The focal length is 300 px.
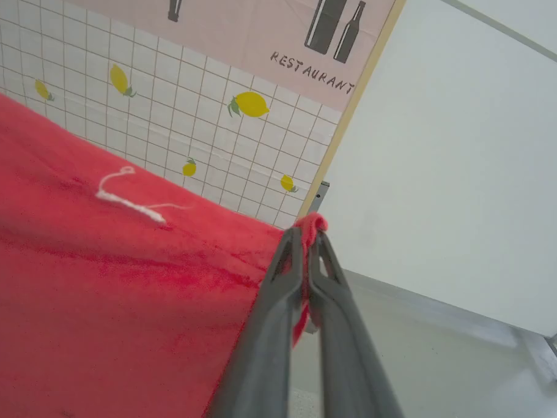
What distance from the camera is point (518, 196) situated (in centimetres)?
86.0

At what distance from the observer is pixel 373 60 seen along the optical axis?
0.592 metres

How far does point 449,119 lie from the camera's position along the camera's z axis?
77.8 centimetres

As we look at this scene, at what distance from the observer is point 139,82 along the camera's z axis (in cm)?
65.9

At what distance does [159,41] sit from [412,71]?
0.589 m

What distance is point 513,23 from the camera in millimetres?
649

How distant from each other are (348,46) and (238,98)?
24.6 cm

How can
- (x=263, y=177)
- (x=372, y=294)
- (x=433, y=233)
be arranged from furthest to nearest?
(x=372, y=294) → (x=433, y=233) → (x=263, y=177)

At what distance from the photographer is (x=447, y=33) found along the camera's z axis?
0.682 meters

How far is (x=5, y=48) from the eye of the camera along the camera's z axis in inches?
25.65

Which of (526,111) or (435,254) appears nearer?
(526,111)

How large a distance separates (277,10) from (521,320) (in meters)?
1.367

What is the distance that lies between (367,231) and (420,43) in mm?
559

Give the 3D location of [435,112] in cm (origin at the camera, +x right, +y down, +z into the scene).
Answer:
(41.8, -25.5, 77.5)

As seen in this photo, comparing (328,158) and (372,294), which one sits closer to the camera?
(328,158)

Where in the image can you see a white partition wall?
(483, 174)

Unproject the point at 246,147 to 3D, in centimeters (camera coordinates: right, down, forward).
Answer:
(-7.4, -14.2, 70.6)

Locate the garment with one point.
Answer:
(55, 265)

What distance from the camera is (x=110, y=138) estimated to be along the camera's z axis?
0.737m
